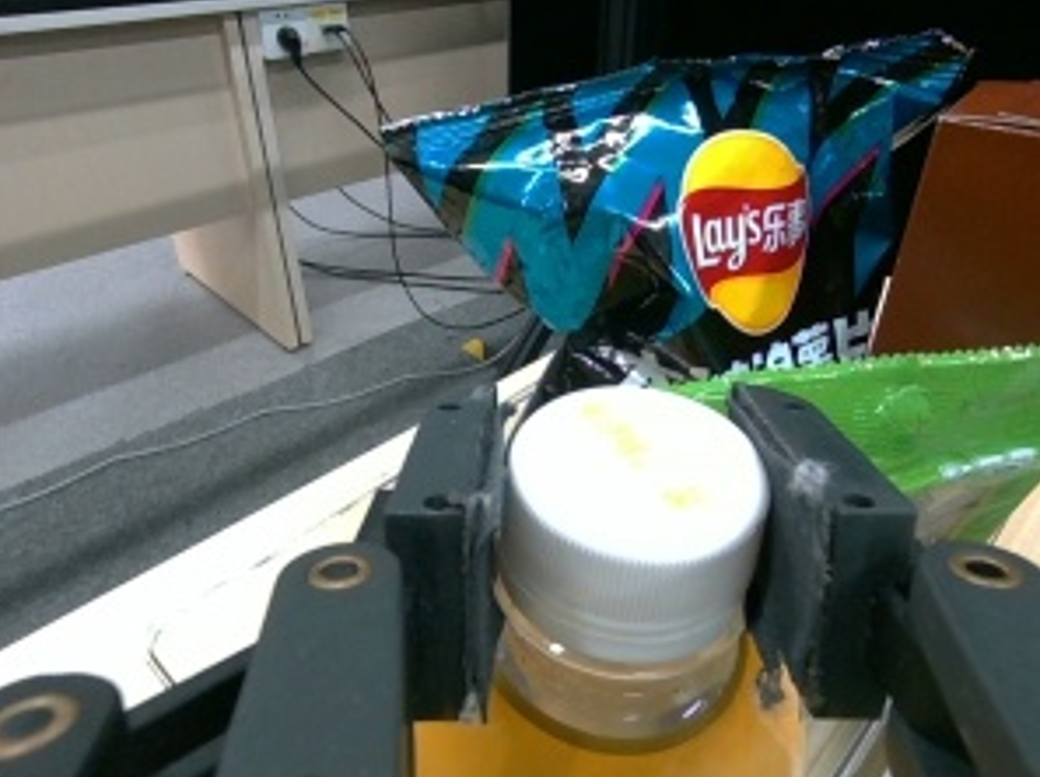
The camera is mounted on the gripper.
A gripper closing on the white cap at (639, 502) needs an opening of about 1.0in.
